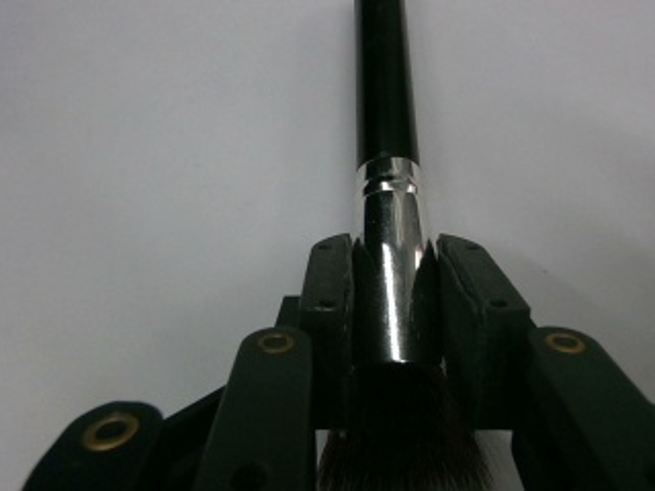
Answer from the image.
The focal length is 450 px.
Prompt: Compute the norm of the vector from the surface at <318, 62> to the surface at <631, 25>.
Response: 106 mm

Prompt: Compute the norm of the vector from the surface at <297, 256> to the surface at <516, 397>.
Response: 70 mm

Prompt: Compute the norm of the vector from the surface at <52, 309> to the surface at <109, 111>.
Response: 67 mm

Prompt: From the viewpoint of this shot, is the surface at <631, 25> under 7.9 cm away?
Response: no

